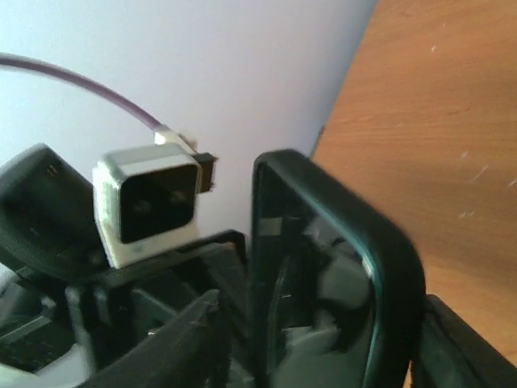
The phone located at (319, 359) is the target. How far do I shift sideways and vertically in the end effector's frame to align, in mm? It's 1 millimeter to the left and 27 millimeters down.
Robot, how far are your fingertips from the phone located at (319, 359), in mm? Around 27 millimeters, I'd say.
